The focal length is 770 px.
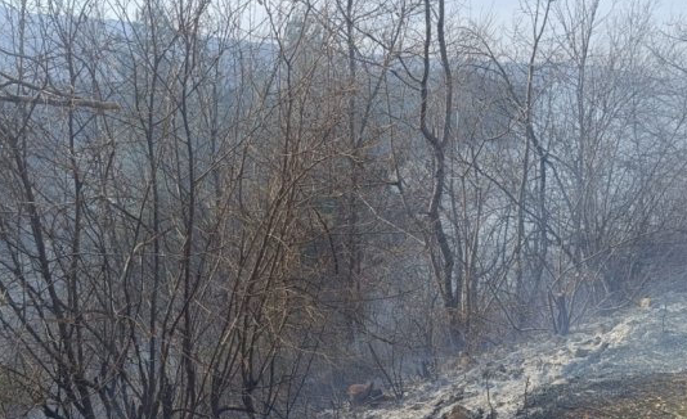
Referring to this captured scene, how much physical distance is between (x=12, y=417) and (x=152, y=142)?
1.92 m

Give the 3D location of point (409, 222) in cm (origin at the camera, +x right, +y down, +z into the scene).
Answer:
(79, 16, 912)

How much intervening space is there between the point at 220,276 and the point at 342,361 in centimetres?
235

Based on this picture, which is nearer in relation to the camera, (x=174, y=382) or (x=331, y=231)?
(x=174, y=382)

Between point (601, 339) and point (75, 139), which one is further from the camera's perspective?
point (601, 339)

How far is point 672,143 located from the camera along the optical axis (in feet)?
38.2

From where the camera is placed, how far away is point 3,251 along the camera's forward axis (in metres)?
4.58

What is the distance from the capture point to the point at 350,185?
632cm

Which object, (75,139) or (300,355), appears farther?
(300,355)

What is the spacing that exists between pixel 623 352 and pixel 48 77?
197 inches

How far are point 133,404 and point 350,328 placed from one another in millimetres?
2606

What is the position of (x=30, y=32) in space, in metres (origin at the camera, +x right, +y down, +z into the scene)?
(-2.00, -1.13, 4.93)

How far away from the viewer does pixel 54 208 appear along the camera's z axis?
15.2ft

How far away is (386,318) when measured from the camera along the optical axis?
861 cm

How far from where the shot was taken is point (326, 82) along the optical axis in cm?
586

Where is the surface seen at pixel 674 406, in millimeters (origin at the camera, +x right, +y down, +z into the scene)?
(2332, 1390, 5386)

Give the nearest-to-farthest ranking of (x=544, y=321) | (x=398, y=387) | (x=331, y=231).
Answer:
(x=331, y=231)
(x=398, y=387)
(x=544, y=321)

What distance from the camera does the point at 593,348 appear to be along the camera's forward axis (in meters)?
6.86

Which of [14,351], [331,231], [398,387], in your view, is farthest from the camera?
[398,387]

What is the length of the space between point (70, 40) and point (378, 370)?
4.69 metres

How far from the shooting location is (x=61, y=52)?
16.2 feet

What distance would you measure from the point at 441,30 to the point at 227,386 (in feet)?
17.9

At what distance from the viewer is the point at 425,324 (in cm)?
918
